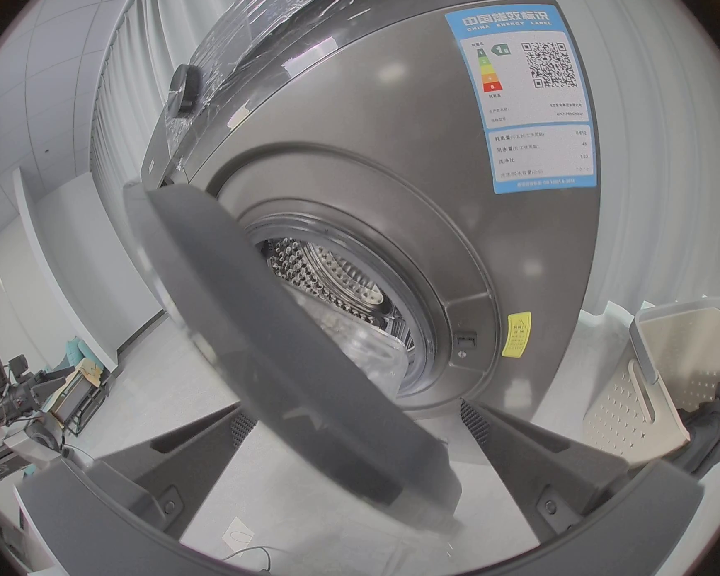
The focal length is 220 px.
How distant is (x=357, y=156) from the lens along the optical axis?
0.133 m

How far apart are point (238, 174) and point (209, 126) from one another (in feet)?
0.198

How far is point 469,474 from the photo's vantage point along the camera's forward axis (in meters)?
0.381

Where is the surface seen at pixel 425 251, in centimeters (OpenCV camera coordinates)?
(4.9, -2.8, 16.0)

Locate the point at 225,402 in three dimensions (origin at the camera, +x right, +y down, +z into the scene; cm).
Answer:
(-63.9, 54.5, 84.0)

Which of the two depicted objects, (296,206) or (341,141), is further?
(296,206)

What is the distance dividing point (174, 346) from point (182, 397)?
0.934 metres

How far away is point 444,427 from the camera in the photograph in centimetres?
31.3

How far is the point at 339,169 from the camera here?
145 mm

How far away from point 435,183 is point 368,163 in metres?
0.046

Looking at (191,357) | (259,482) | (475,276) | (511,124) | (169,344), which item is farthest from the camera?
(169,344)

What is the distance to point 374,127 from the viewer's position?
117 millimetres

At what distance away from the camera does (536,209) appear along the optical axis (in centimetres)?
10.5

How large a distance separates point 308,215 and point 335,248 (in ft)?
0.126

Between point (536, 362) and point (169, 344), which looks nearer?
point (536, 362)

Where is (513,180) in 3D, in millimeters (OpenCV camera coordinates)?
(89, -63, 102)

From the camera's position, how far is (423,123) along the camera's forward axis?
105 millimetres

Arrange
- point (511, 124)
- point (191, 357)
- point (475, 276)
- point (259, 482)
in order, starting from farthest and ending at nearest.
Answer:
point (191, 357)
point (259, 482)
point (475, 276)
point (511, 124)

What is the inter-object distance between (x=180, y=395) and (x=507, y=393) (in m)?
1.540

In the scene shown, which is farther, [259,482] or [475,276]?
[259,482]

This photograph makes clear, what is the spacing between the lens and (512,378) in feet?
0.616

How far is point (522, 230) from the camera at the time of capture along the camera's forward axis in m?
0.116

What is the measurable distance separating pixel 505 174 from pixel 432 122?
5.2 centimetres
